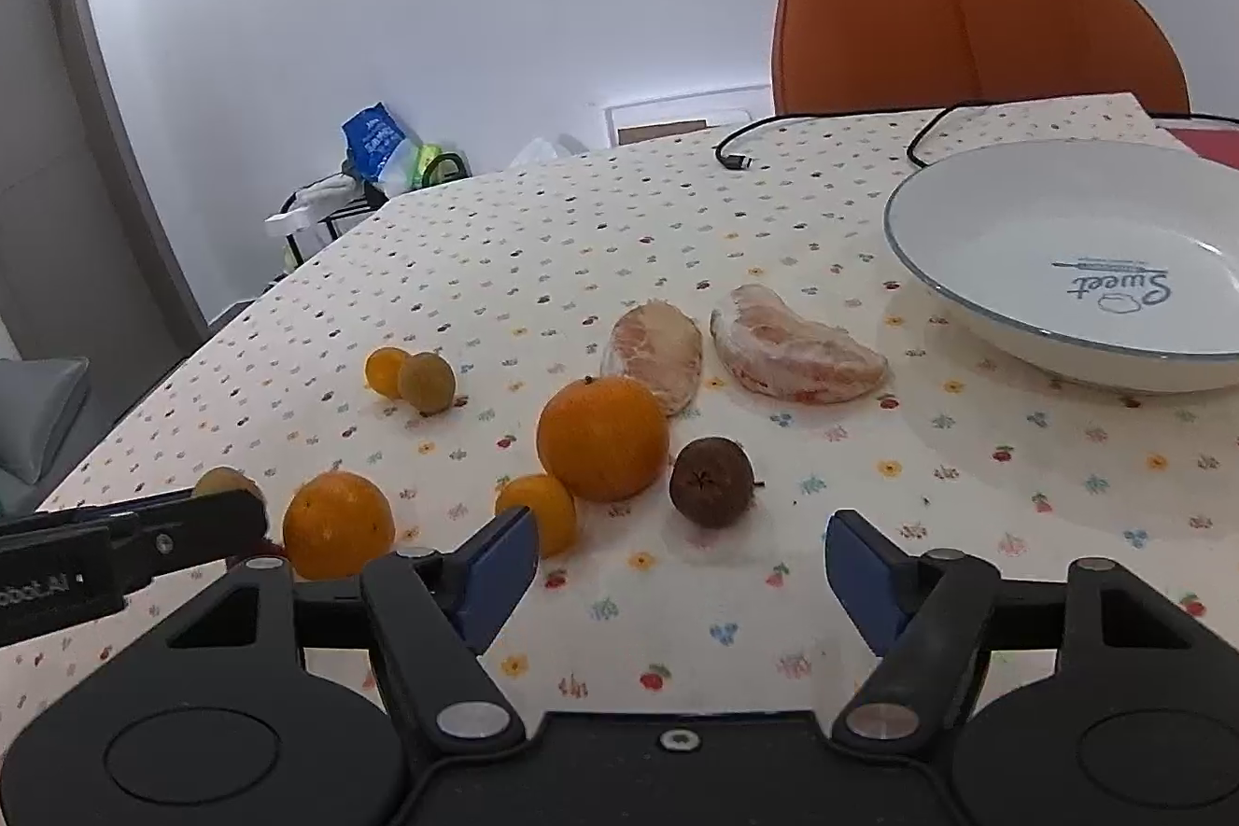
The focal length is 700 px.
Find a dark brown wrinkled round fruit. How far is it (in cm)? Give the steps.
Pixel: (709, 480)
Opposite edges: (711, 438), (711, 527)
Size in pixels = 527 - 438 = 89 px
Real size ~ 2.7 cm
Distance from the camera = focal length * real size / size in pixels = 700 * 2.7 / 89 = 21.2 cm
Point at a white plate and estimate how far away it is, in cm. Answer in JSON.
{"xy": [1124, 265], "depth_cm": 27.1}
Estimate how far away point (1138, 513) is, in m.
0.169
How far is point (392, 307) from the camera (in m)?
0.410
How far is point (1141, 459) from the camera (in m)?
0.185
